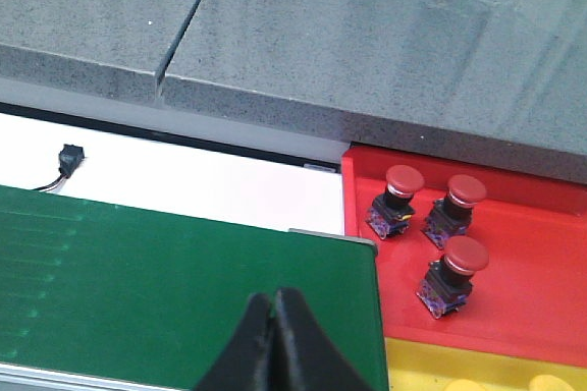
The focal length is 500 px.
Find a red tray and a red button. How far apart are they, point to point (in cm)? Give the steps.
Red tray: at (532, 308), depth ~ 49.6 cm
Red button: at (467, 256), depth ~ 42.7 cm
Offset in the image plane ~ 10.8 cm
Depth offset = 49.6 - 42.7 = 6.9 cm
Straight-line distance = sqrt(offset in the image plane**2 + depth offset**2) = sqrt(10.8**2 + 6.9**2) = 12.8 cm
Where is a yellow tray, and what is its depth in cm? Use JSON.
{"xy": [421, 369], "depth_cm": 42.4}
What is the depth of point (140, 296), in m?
0.358
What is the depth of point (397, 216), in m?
0.508
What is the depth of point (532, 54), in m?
0.722
